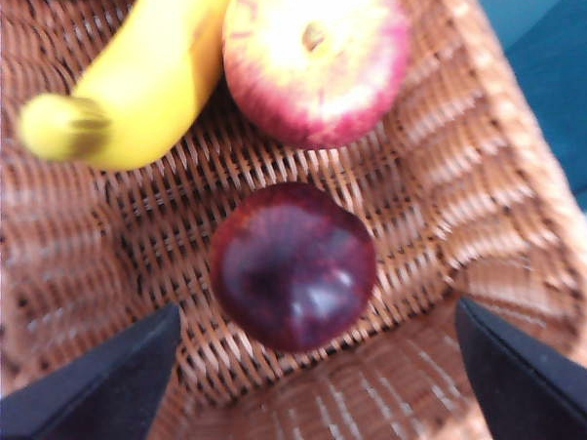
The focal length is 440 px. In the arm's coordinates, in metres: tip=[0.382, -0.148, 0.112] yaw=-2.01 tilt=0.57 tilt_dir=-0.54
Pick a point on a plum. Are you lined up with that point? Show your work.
Plum: pixel (292, 265)
Going straight down, the gripper lands at: (319, 311)
Offset right in the image ≈ -0.009 m
Offset up in the image ≈ 0.015 m
Image right, in the arm's axes = (cos(yaw), sin(yaw)) = (cos(-2.01), sin(-2.01)) = (-0.425, -0.905)
Image up, in the arm's axes = (-sin(yaw), cos(yaw)) = (0.905, -0.425)
Move = offset right × image right + offset up × image up = -0.009 × (-0.425, -0.905) + 0.015 × (0.905, -0.425) = (0.017, 0.002) m
Goal = tip + move = (0.382, -0.148) + (0.017, 0.002) = (0.399, -0.146) m
Distance to move = √(0.017² + 0.002²) = 0.017 m
Lined up (within 0.02 m)? 0.017 < 0.02, so yes
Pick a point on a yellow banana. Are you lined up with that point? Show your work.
Yellow banana: pixel (136, 80)
Going straight down, the gripper lands at: (319, 311)
Offset right in the image ≈ -0.059 m
Offset up in the image ≈ 0.074 m
Image right, in the arm's axes = (cos(yaw), sin(yaw)) = (cos(-2.01), sin(-2.01)) = (-0.425, -0.905)
Image up, in the arm's axes = (-sin(yaw), cos(yaw)) = (0.905, -0.425)
Move = offset right × image right + offset up × image up = -0.059 × (-0.425, -0.905) + 0.074 × (0.905, -0.425) = (0.092, 0.022) m
Goal = tip + move = (0.382, -0.148) + (0.092, 0.022) = (0.474, -0.126) m
Distance to move = √(0.092² + 0.022²) = 0.095 m
Lined up (within 0.02 m)? 0.095 ≥ 0.02, so no
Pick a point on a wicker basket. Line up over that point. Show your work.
Wicker basket: pixel (507, 195)
Going straight down, the gripper lands at: (319, 311)
Offset right in the image ≈ 0.073 m
Offset up in the image ≈ 0.043 m
Image right, in the arm's axes = (cos(yaw), sin(yaw)) = (cos(-2.01), sin(-2.01)) = (-0.425, -0.905)
Image up, in the arm's axes = (-sin(yaw), cos(yaw)) = (0.905, -0.425)
Move = offset right × image right + offset up × image up = 0.073 × (-0.425, -0.905) + 0.043 × (0.905, -0.425) = (0.008, -0.084) m
Goal = tip + move = (0.382, -0.148) + (0.008, -0.084) = (0.390, -0.232) m
Distance to move = √(0.008² + (-0.084)²) = 0.084 m
Lined up to begin with (within 0.02 m)? 0.084 ≥ 0.02, so no
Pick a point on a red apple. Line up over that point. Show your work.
Red apple: pixel (314, 54)
Going straight down, the gripper lands at: (319, 311)
Offset right in the image ≈ -0.002 m
Offset up in the image ≈ 0.084 m
Image right, in the arm's axes = (cos(yaw), sin(yaw)) = (cos(-2.01), sin(-2.01)) = (-0.425, -0.905)
Image up, in the arm's axes = (-sin(yaw), cos(yaw)) = (0.905, -0.425)
Move = offset right × image right + offset up × image up = -0.002 × (-0.425, -0.905) + 0.084 × (0.905, -0.425) = (0.077, -0.034) m
Goal = tip + move = (0.382, -0.148) + (0.077, -0.034) = (0.459, -0.182) m
Distance to move = √(0.077² + (-0.034)²) = 0.084 m
Lined up to begin with (within 0.02 m)? 0.084 ≥ 0.02, so no
